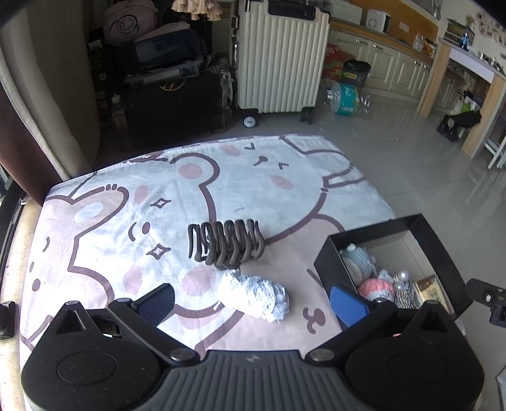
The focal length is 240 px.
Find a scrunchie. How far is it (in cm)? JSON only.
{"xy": [255, 296], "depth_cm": 25.6}
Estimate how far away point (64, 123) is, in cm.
34.8
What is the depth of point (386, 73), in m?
1.31
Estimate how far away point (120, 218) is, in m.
0.36
